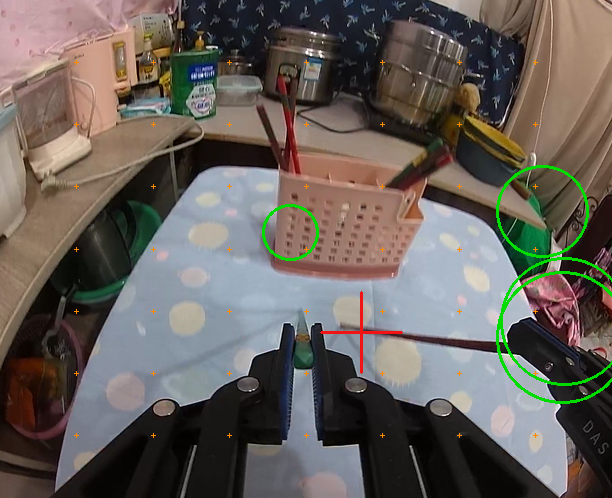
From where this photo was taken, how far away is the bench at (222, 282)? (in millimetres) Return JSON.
{"answer_mm": 342}
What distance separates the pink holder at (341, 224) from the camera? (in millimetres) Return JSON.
{"answer_mm": 320}
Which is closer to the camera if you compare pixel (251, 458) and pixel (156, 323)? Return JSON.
{"answer": "pixel (251, 458)"}
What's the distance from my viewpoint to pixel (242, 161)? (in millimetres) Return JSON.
{"answer_mm": 729}
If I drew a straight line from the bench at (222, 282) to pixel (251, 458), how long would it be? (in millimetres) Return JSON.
{"answer_mm": 217}
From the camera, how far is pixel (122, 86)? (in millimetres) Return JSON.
{"answer_mm": 466}
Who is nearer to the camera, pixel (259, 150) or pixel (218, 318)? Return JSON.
{"answer": "pixel (218, 318)"}
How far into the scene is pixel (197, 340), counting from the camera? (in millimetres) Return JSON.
{"answer_mm": 280}
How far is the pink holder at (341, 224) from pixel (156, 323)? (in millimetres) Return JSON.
{"answer_mm": 252}
